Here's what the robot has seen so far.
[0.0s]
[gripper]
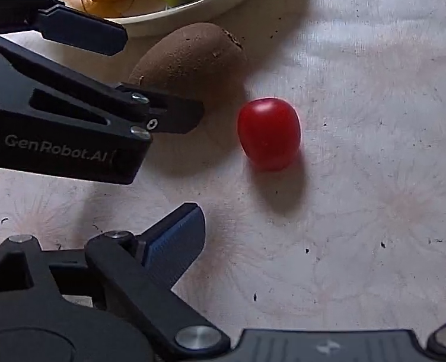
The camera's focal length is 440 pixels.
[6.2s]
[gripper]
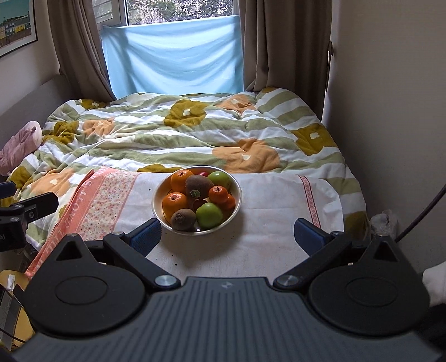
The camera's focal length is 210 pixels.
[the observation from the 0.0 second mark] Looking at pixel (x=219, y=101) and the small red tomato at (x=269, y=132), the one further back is pixel (x=219, y=101).
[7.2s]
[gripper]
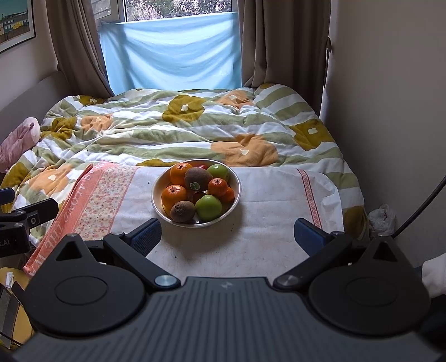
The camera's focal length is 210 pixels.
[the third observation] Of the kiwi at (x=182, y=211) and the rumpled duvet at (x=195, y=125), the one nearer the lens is the kiwi.
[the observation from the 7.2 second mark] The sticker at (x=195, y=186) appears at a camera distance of 17.0 inches.
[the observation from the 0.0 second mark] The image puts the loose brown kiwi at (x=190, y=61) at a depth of 8.6 inches.
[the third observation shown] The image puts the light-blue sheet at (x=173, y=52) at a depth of 55.8 inches.
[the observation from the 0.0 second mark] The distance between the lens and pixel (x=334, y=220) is 7.9 inches.
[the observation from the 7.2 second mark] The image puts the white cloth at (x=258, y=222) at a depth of 16.6 inches.
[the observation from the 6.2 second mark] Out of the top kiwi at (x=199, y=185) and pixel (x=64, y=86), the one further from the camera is pixel (x=64, y=86).
